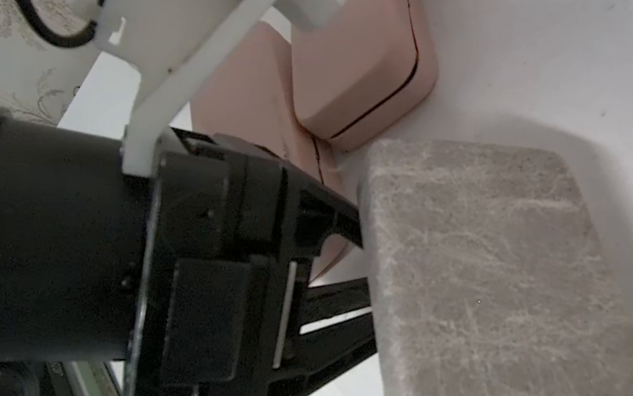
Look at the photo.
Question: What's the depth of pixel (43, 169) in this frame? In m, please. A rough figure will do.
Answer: Roughly 0.14 metres

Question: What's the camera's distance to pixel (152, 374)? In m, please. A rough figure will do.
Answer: Roughly 0.13 metres

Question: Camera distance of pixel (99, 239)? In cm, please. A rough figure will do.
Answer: Roughly 14 centimetres

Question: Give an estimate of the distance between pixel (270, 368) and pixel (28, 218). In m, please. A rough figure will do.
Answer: Roughly 0.06 metres

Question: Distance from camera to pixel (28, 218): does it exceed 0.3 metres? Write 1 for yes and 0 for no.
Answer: 0

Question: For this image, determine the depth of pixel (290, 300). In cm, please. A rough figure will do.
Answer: Roughly 15 centimetres

